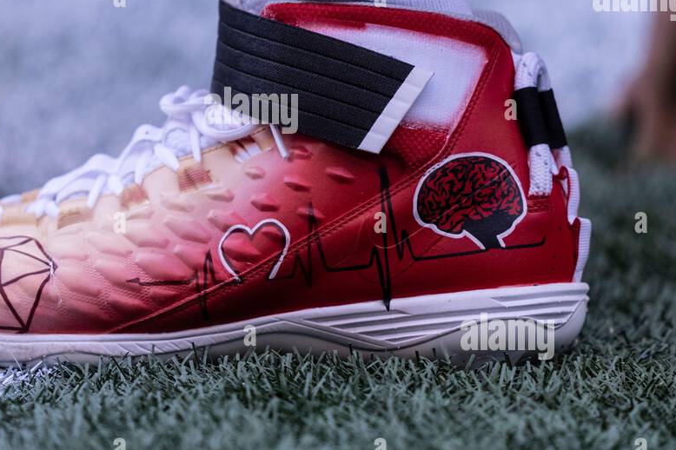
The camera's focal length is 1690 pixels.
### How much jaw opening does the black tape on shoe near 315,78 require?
3.8 centimeters

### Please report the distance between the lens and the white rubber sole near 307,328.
67.3 centimeters

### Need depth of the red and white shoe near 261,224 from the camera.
66.6 centimeters

